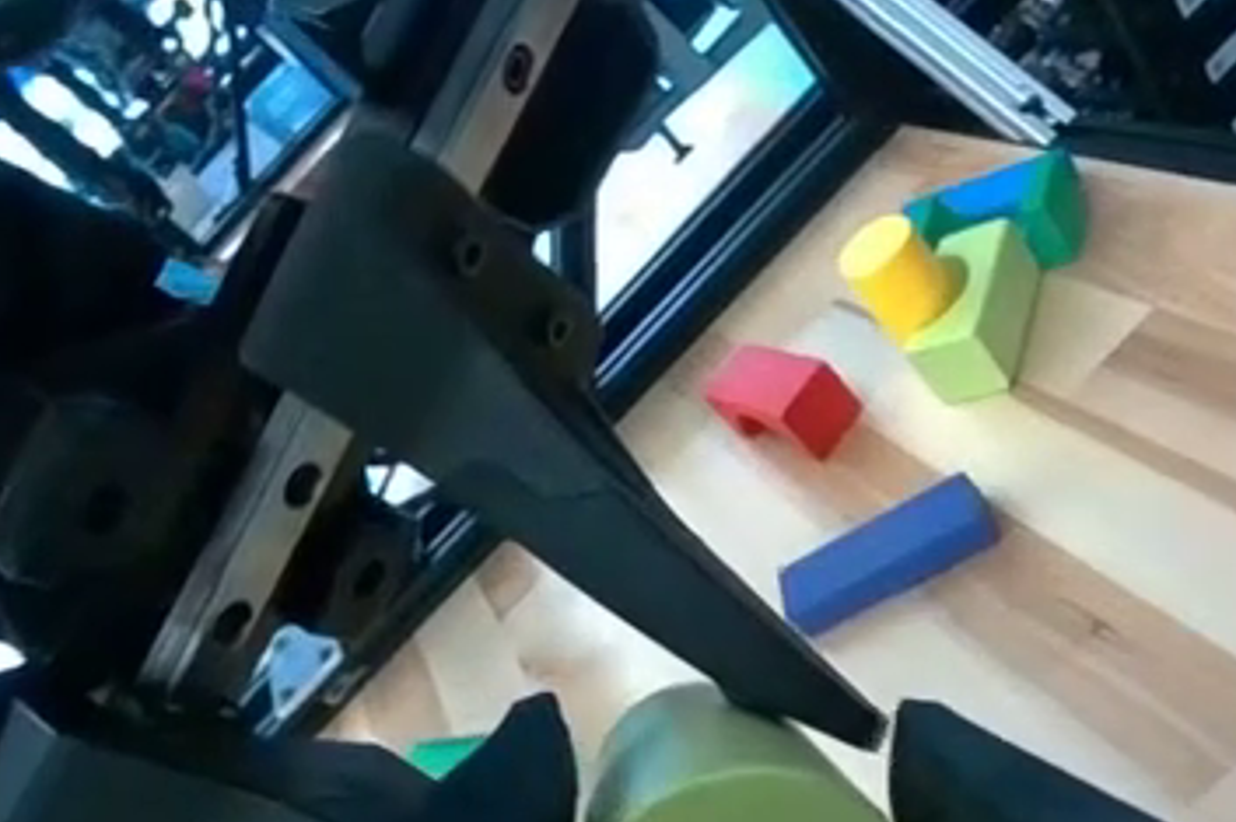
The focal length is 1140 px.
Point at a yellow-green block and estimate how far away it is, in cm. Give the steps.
Pixel: (971, 348)
Endpoints: (947, 400), (1007, 221)
Span in pixels = √((1007 - 947)² + (400 - 221)²) = 189 px
Physical span ≈ 6.9 cm
Distance = focal length × physical span / span in pixels = 1140 × 6.9 / 189 = 41.6 cm
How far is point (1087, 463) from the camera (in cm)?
36.1
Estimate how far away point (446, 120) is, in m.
0.14
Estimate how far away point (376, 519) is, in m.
0.17
